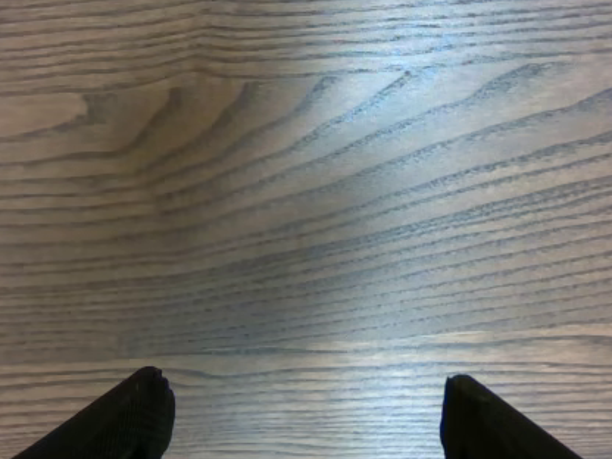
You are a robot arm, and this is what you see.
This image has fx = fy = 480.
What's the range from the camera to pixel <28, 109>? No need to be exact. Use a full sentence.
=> In camera coordinates, pixel <28, 109> has a depth of 0.20 m.
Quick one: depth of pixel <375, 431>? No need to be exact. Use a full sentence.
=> Relative to the camera, pixel <375, 431> sits at a depth of 0.24 m.
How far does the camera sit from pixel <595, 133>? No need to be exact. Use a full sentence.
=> Pixel <595, 133> has a depth from the camera of 0.20 m.
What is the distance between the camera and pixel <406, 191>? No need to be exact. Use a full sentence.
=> In camera coordinates, pixel <406, 191> has a depth of 0.21 m.
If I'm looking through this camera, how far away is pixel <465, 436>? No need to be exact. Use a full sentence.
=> From the lens, pixel <465, 436> is about 0.08 m away.
